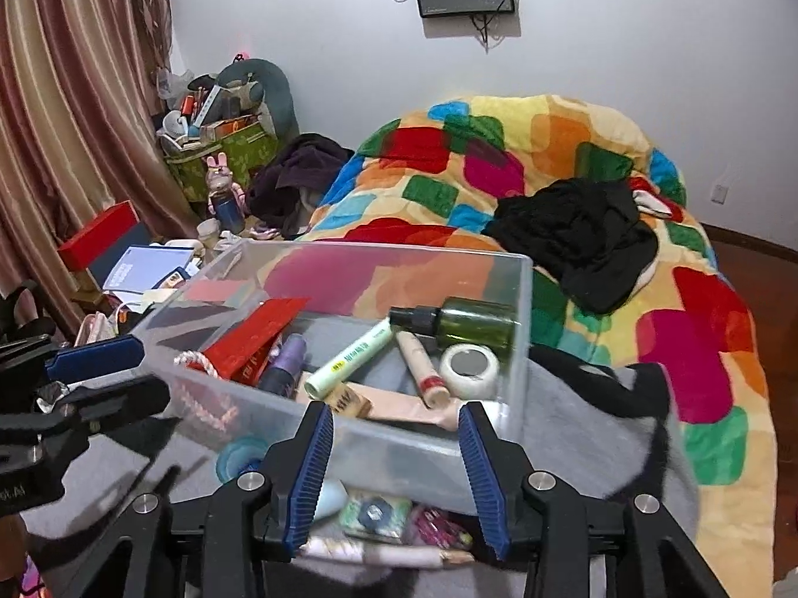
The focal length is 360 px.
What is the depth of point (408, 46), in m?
1.277
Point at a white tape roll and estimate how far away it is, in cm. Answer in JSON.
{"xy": [469, 369], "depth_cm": 22.9}
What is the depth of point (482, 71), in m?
1.268
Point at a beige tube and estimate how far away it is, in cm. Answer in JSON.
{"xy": [430, 385], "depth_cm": 22.0}
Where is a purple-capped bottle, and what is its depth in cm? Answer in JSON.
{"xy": [276, 379], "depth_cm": 24.3}
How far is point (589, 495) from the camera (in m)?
0.170
